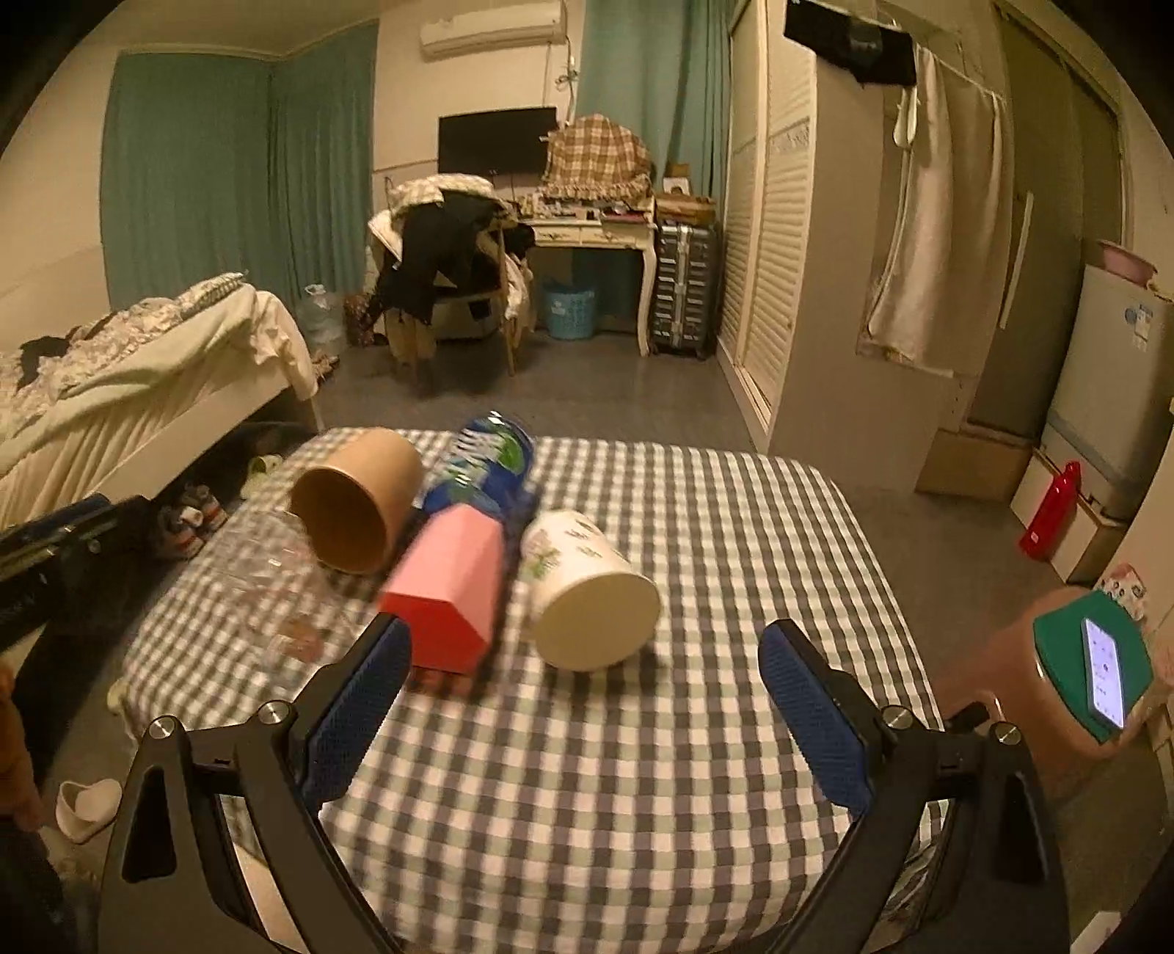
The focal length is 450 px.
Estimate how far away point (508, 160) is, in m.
2.101
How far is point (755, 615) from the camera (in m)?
0.284
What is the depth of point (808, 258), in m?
0.970
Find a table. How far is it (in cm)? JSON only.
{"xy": [588, 793], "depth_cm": 18.6}
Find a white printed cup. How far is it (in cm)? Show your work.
Location: (588, 595)
Edges: (529, 643), (620, 553)
Span in the image = √((620 − 529)² + (643 − 553)²) = 128 px
Actual span ≈ 6.7 cm
Depth = focal length × actual span / span in the image = 450 × 6.7 / 128 = 23.6 cm
